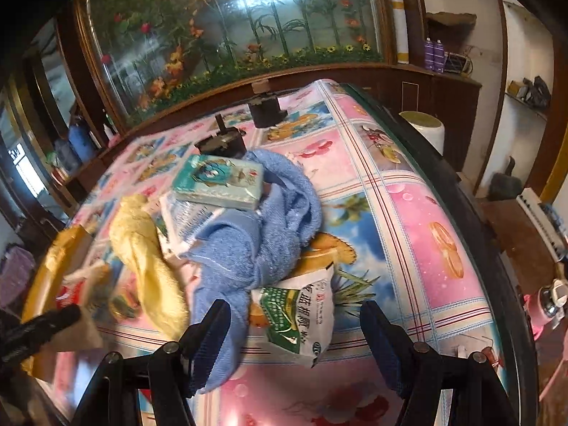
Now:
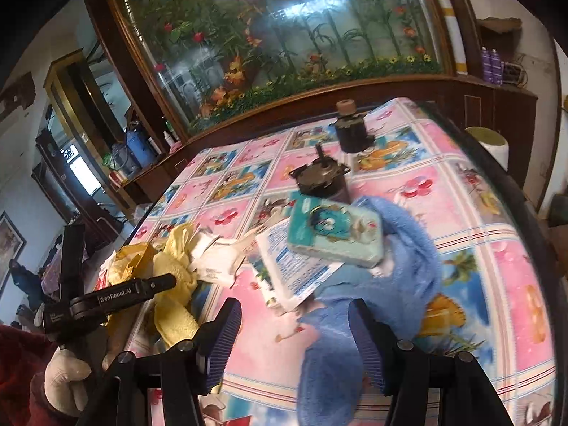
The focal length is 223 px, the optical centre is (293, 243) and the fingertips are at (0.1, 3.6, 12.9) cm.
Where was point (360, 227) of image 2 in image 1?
[240, 175]
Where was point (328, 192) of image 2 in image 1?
[226, 155]
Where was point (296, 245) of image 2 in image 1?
[179, 191]
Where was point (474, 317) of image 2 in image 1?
[366, 253]
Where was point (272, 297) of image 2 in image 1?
[168, 248]
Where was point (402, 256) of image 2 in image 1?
[276, 194]
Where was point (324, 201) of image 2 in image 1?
[211, 157]
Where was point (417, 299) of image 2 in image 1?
[291, 231]
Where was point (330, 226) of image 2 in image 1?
[213, 175]
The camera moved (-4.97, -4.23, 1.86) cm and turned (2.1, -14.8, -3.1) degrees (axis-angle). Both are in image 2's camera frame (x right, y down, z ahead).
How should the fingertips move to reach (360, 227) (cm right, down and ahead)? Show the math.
In image 1: (240, 175)
Lens distortion: too large to triangulate
Depth by eye ≈ 17.8 cm
Right of the camera ≈ 5.6 cm
Down from the camera ≈ -1.4 cm
Offset = (right, down, depth) - fingertips = (5.6, -1.4, 17.8) - (0.1, 3.6, 12.9) = (5.5, -5.0, 4.9) cm
Would the fingertips close on that exact spot? no
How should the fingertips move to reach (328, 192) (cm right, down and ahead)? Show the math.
In image 1: (226, 155)
Lens distortion: too large to triangulate
Depth by eye ≈ 24.3 cm
Right of the camera ≈ 4.0 cm
Down from the camera ≈ -5.8 cm
Offset = (right, down, depth) - fingertips = (4.0, -5.8, 24.3) - (0.1, 3.6, 12.9) = (3.9, -9.4, 11.4) cm
Would the fingertips close on that exact spot? no
